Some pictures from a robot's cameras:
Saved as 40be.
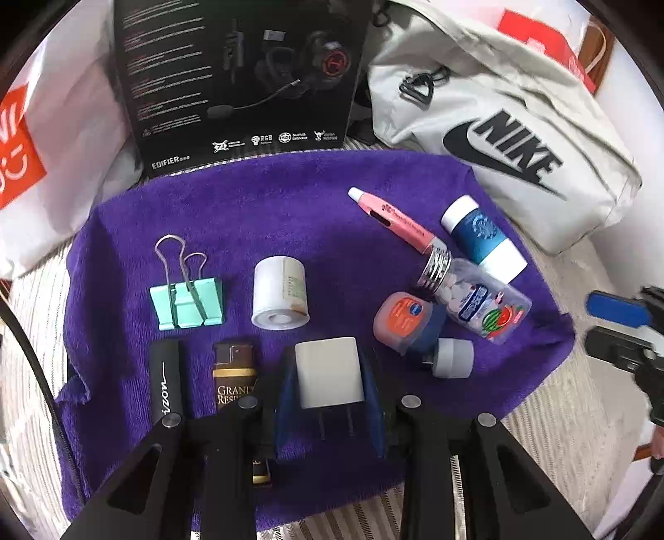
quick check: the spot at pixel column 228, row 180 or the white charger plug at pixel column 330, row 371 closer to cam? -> The white charger plug at pixel column 330, row 371 is closest.
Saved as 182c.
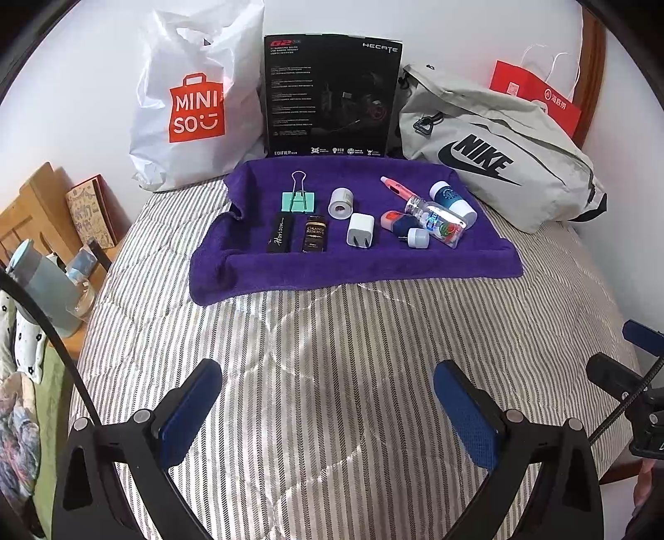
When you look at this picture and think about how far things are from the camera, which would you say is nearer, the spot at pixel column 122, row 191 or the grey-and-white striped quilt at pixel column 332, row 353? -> Pretty sure it's the grey-and-white striped quilt at pixel column 332, row 353.
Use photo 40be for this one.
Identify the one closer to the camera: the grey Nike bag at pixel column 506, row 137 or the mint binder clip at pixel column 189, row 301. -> Looks like the mint binder clip.
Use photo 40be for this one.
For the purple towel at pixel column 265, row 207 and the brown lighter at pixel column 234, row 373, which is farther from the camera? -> The purple towel, by depth.
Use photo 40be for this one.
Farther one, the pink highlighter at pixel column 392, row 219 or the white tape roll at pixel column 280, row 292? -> The farther one is the pink highlighter.
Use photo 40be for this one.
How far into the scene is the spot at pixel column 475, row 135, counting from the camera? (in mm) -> Maybe 176 millimetres.
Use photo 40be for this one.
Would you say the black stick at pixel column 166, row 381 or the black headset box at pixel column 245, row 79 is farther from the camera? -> the black headset box
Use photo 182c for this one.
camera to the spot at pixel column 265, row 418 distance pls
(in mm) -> The camera is 179 millimetres from the spot at pixel column 265, row 418.
